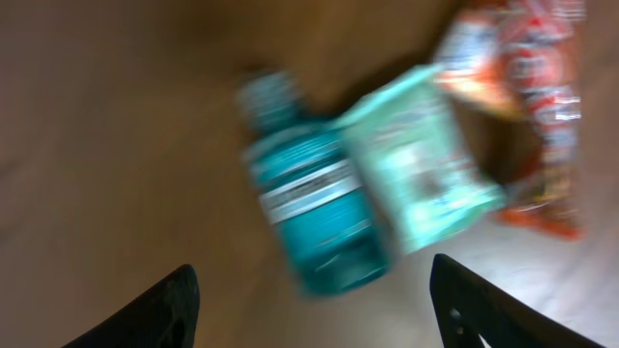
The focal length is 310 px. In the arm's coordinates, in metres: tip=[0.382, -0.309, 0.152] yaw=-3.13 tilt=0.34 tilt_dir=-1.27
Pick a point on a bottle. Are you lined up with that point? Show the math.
Bottle: pixel (314, 209)
Going straight down, the gripper lands at: (325, 201)
Error right in the image ≈ -0.008 m
Error up in the image ≈ -0.006 m
Image right, in the arm's axes = (cos(yaw), sin(yaw)) = (cos(-3.13), sin(-3.13)) = (-1.000, -0.012)
Image up, in the arm's axes = (-sin(yaw), cos(yaw)) = (0.012, -1.000)
Move = error right × image right + error up × image up = -0.008 × (-1.000, -0.012) + (-0.006) × (0.012, -1.000) = (0.008, 0.006) m
Target = tip + move = (0.382, -0.309) + (0.008, 0.006) = (0.390, -0.303) m
Distance to move = √(0.008² + 0.006²) = 0.010 m
Lined up (within 0.02 m)? 0.010 < 0.02, so yes
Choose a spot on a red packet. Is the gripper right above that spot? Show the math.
Red packet: pixel (527, 106)
Going straight down, the gripper lands at: (325, 201)
Error right in the image ≈ 0.144 m
Error up in the image ≈ 0.070 m
Image right, in the arm's axes = (cos(yaw), sin(yaw)) = (cos(-3.13), sin(-3.13)) = (-1.000, -0.012)
Image up, in the arm's axes = (-sin(yaw), cos(yaw)) = (0.012, -1.000)
Move = error right × image right + error up × image up = 0.144 × (-1.000, -0.012) + 0.070 × (0.012, -1.000) = (-0.143, -0.072) m
Target = tip + move = (0.382, -0.309) + (-0.143, -0.072) = (0.239, -0.381) m
Distance to move = √((-0.143)² + (-0.072)²) = 0.160 m
Lined up (within 0.02 m)? 0.160 ≥ 0.02, so no
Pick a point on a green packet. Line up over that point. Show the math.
Green packet: pixel (420, 174)
Going straight down, the gripper lands at: (325, 201)
Error right in the image ≈ 0.067 m
Error up in the image ≈ 0.020 m
Image right, in the arm's axes = (cos(yaw), sin(yaw)) = (cos(-3.13), sin(-3.13)) = (-1.000, -0.012)
Image up, in the arm's axes = (-sin(yaw), cos(yaw)) = (0.012, -1.000)
Move = error right × image right + error up × image up = 0.067 × (-1.000, -0.012) + 0.020 × (0.012, -1.000) = (-0.067, -0.021) m
Target = tip + move = (0.382, -0.309) + (-0.067, -0.021) = (0.315, -0.330) m
Distance to move = √((-0.067)² + (-0.021)²) = 0.070 m
Lined up before moving (within 0.02 m)? 0.070 ≥ 0.02, so no
